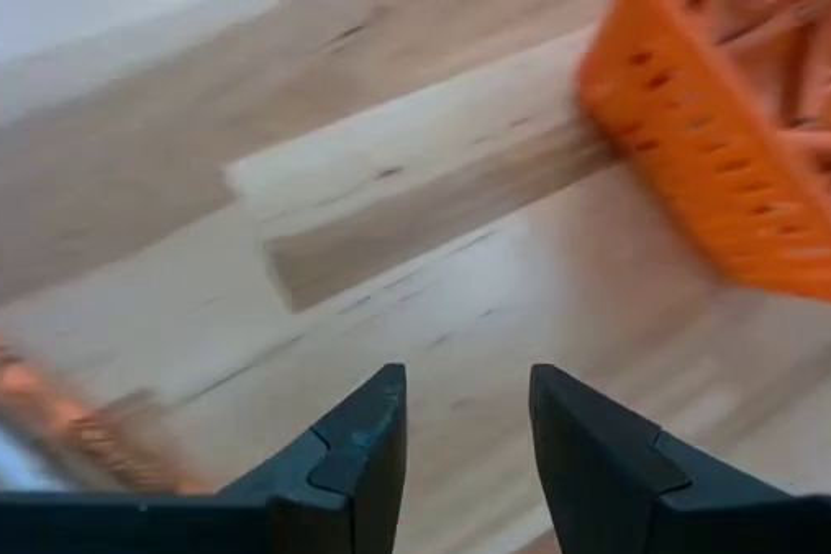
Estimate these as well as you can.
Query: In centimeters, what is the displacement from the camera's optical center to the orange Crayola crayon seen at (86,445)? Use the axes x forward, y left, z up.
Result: (12.7, 8.2, -3.5)
